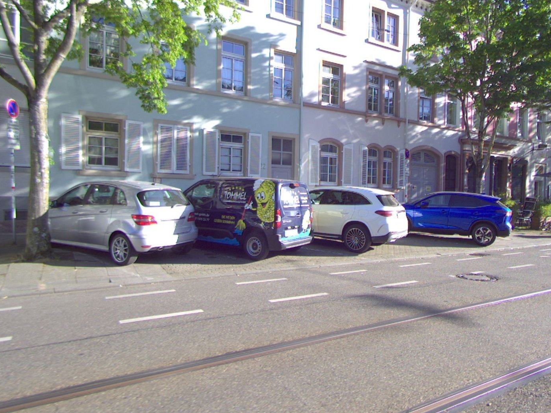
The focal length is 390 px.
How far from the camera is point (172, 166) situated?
13.5 metres

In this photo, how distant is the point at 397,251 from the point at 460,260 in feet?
5.30

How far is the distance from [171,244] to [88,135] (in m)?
6.29

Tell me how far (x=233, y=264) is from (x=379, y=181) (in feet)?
38.1

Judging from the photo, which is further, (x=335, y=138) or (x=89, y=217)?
(x=335, y=138)

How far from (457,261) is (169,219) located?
661 centimetres

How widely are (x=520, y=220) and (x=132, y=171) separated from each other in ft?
62.3

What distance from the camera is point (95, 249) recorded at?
325 inches

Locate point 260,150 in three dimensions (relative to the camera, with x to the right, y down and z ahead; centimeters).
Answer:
(-56, -211, 1515)

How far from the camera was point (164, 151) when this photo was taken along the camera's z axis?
527 inches

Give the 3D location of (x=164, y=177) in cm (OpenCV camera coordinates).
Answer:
(-377, -97, 1348)

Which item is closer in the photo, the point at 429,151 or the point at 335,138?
the point at 335,138

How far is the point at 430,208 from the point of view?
12.8 metres

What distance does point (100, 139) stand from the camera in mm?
12641

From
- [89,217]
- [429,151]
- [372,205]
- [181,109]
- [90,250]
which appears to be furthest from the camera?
[429,151]

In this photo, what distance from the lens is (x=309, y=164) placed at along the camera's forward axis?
16.2m

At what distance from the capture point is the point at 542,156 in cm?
2495

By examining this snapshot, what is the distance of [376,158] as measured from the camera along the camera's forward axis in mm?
18204

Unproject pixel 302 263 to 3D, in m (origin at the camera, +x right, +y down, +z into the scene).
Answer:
(0.60, 1.19, 8.53)

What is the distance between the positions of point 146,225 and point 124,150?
19.3ft

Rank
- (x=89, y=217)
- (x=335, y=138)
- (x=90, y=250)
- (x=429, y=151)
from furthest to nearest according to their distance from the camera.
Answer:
(x=429, y=151) > (x=335, y=138) > (x=90, y=250) > (x=89, y=217)

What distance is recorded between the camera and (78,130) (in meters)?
12.2
